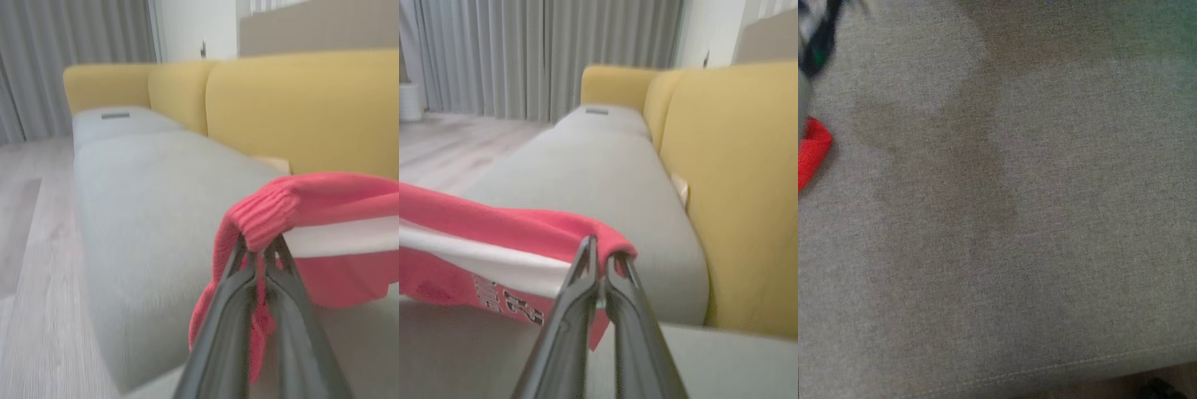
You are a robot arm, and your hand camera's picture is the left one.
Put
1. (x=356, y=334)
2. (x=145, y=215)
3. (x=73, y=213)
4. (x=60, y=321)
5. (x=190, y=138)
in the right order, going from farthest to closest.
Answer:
(x=73, y=213) → (x=190, y=138) → (x=60, y=321) → (x=145, y=215) → (x=356, y=334)

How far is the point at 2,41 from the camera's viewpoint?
9.382 feet

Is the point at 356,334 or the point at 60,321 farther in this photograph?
the point at 60,321

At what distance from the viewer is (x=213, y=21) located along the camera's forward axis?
1.803m

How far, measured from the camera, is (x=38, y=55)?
299.2cm

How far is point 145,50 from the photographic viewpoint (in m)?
3.296

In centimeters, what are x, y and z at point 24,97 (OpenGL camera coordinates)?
(-171.1, 101.2, -307.7)

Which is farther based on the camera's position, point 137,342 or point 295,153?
point 295,153

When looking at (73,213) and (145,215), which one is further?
(73,213)

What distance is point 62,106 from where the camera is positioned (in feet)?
10.570

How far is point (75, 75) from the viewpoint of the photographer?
2.406 meters

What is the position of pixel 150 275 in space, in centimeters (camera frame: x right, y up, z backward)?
(-7.5, -11.8, -44.2)

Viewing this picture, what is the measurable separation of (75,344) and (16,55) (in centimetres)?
311.0

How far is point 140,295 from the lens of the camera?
0.420m

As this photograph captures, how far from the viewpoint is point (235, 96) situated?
3.703ft

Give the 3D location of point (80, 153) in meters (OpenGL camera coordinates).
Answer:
(-0.473, 0.186, -1.224)

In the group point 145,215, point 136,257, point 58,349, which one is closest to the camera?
point 136,257

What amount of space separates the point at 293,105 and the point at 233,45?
41.39 inches

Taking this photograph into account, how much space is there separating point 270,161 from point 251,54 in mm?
898

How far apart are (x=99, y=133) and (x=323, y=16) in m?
1.101

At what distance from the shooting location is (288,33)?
1.179m

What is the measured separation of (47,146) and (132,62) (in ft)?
4.340

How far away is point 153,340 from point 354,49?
1.066 meters
